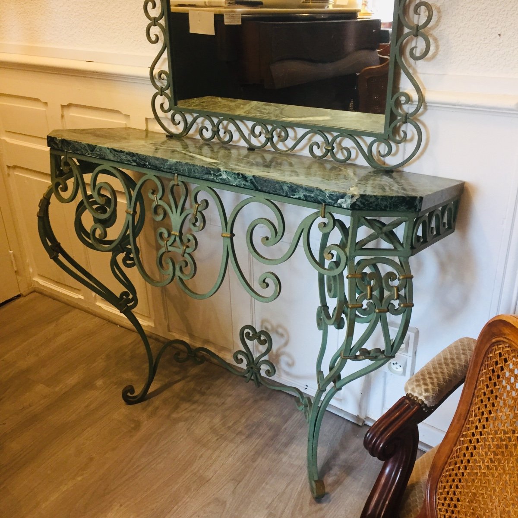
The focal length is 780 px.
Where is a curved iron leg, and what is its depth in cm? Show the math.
Location: (96, 289)
Opposite edges: (40, 202), (152, 380)
Size in pixels = sqrt((152 - 40)^2 + (380 - 202)^2) = 210 px
Physical size ≈ 69.7 cm
Distance from the camera = focal length * physical size / size in pixels = 780 * 69.7 / 210 = 258.9 cm
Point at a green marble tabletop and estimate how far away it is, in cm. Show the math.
Location: (261, 171)
Opposite edges: (47, 137), (457, 196)
Size in pixels = sqrt((457 - 47)^2 + (196 - 137)^2) = 414 px
Physical size ≈ 108.2 cm
Distance from the camera = focal length * physical size / size in pixels = 780 * 108.2 / 414 = 203.9 cm
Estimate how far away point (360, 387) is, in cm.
246.4
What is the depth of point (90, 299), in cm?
319.8
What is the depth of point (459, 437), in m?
1.629
